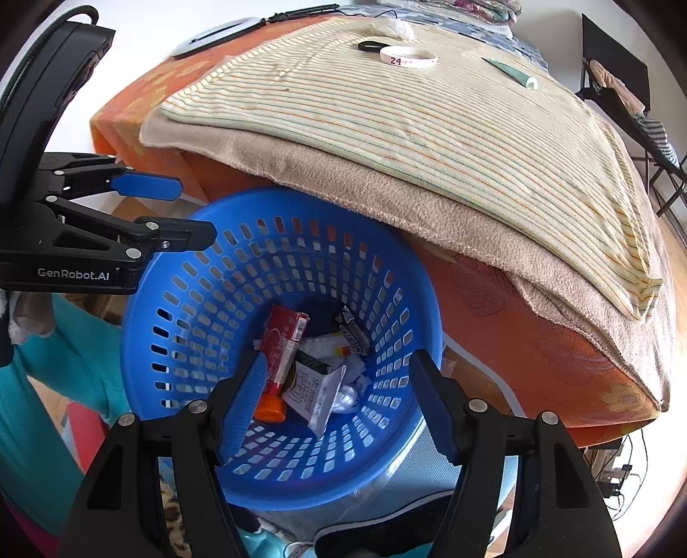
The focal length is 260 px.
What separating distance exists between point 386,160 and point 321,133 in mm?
51

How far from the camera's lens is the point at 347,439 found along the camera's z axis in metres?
0.218

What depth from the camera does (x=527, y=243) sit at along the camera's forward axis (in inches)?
4.80

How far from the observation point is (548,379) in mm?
177

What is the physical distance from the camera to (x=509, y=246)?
120 millimetres

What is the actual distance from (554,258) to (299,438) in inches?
12.69

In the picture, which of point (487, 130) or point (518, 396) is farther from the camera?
point (518, 396)

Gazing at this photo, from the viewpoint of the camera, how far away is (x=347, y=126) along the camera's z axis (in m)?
0.160

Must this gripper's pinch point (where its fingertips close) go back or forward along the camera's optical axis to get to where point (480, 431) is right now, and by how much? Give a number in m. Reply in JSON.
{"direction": "back", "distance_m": 0.069}

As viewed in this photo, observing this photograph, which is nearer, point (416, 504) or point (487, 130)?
point (487, 130)

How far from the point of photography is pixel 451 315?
229 mm

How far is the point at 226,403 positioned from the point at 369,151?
152mm

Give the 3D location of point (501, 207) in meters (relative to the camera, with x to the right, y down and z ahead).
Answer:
(0.094, -0.045, 0.126)

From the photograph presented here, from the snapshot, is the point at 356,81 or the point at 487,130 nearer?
the point at 487,130

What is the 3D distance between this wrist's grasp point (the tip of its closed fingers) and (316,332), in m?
0.268

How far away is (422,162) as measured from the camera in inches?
5.66

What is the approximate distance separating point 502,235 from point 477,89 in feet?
0.653

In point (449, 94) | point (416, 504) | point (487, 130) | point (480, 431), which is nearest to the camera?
point (480, 431)

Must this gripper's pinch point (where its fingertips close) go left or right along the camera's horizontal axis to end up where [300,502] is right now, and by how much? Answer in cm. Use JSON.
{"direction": "left", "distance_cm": 2.3}

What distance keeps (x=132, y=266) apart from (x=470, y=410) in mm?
132

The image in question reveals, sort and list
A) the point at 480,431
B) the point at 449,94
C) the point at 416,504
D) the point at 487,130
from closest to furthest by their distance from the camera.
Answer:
the point at 480,431 → the point at 487,130 → the point at 449,94 → the point at 416,504

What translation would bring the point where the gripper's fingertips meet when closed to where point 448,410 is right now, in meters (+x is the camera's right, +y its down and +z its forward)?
(0.034, 0.004, -0.057)

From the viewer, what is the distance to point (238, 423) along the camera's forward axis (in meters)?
0.076

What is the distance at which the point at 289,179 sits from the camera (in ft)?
0.512

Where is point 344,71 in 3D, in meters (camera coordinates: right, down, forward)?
(0.006, -0.208, 0.195)

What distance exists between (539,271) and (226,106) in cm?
27.1

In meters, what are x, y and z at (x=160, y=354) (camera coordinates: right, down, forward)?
(-0.167, 0.065, 0.202)
